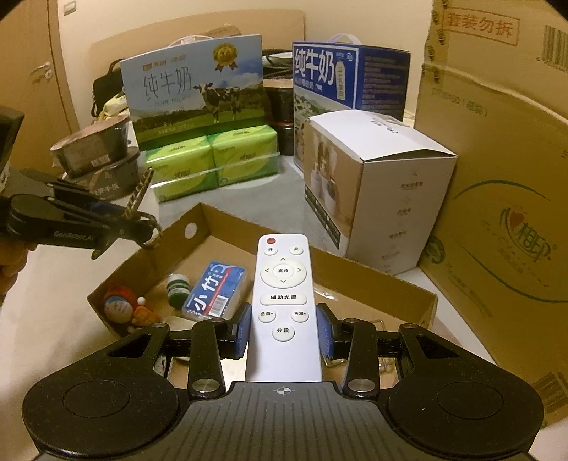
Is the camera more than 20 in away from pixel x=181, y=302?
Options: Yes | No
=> No
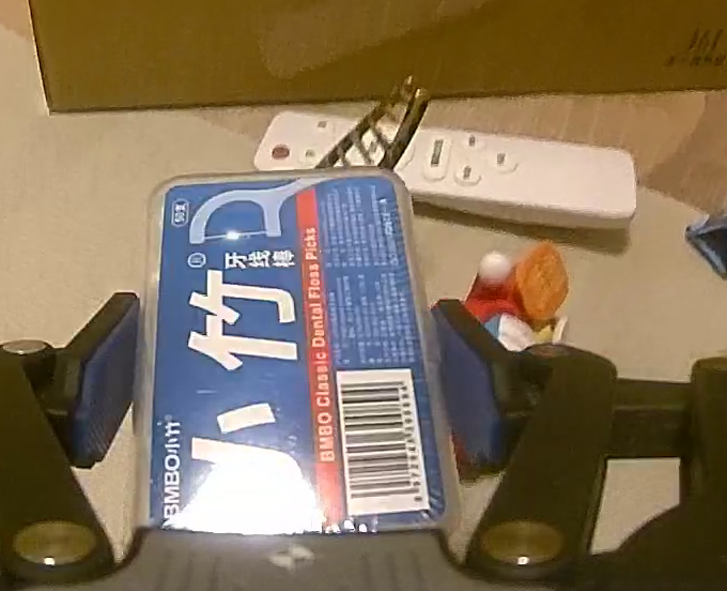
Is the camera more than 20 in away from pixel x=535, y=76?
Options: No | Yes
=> No
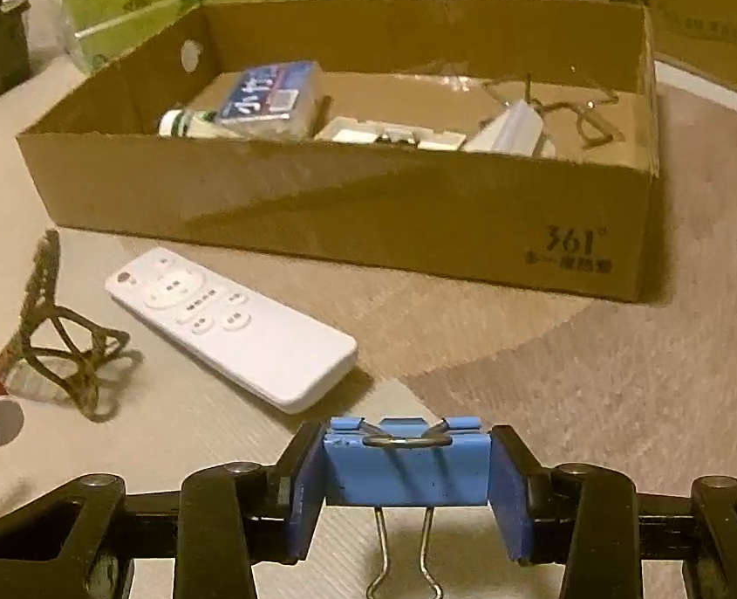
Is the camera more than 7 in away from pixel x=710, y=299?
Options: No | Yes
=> Yes
